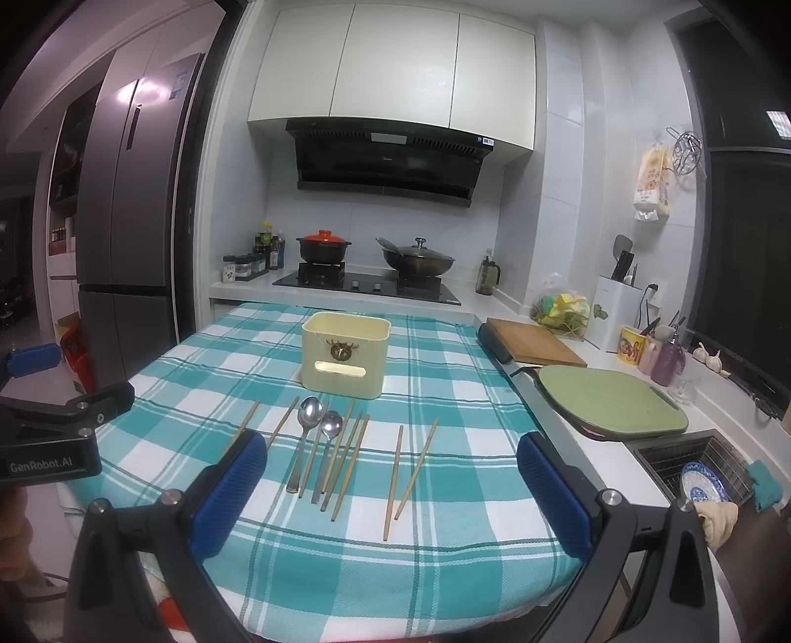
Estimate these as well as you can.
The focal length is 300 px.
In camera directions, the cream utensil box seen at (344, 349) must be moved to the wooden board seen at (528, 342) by 45.0 cm right, 1.2 cm up and 22.3 cm forward.
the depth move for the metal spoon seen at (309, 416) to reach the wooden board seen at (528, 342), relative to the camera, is farther
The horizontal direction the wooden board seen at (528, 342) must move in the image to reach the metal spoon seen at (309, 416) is left.
